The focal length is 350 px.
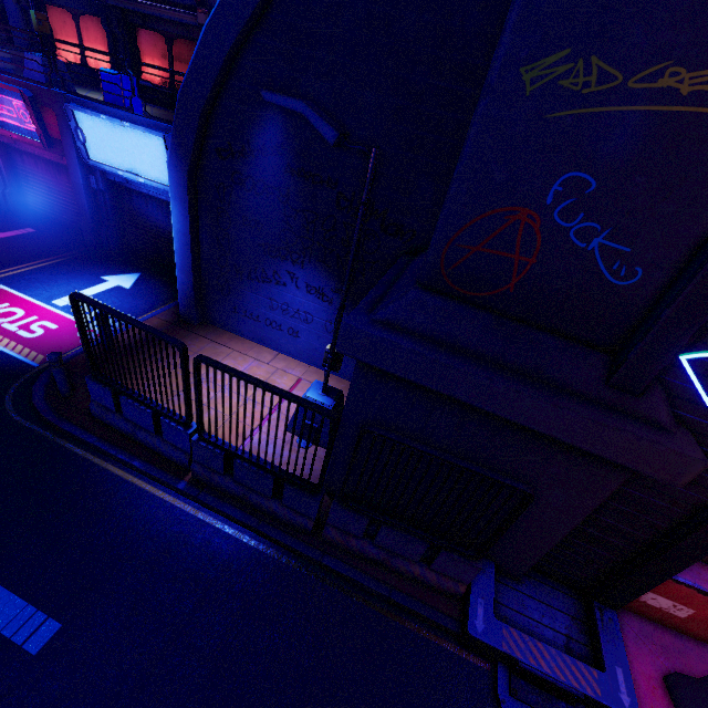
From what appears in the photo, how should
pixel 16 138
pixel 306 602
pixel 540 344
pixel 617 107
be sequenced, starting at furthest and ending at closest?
pixel 16 138 > pixel 306 602 > pixel 540 344 > pixel 617 107

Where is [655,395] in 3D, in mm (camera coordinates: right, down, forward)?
(3566, 491, 4188)

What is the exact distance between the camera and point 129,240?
13555 mm

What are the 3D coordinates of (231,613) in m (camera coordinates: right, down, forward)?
(-1.83, 3.89, 5.30)

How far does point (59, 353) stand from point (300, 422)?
4982 millimetres

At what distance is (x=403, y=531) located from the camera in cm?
563

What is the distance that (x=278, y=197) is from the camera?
7.98 m

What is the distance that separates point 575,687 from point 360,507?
3.92 m

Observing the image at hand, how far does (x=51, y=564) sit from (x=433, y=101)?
9.63m

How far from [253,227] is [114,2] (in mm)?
13941

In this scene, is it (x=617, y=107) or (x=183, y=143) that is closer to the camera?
(x=617, y=107)

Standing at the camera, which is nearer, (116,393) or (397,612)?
(397,612)

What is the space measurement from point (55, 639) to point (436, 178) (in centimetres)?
921

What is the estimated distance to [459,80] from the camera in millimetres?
5879

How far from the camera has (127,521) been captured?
6.02 metres

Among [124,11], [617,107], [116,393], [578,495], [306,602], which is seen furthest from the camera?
[124,11]

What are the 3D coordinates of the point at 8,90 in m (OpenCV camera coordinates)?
(-10.44, -7.97, 10.70)

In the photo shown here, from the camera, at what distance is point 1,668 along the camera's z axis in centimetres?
438

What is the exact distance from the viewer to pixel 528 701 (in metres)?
5.05

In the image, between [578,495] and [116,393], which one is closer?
[578,495]

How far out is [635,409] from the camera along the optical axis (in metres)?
4.19

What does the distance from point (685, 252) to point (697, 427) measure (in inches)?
88.1

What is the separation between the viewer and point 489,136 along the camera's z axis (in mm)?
3701
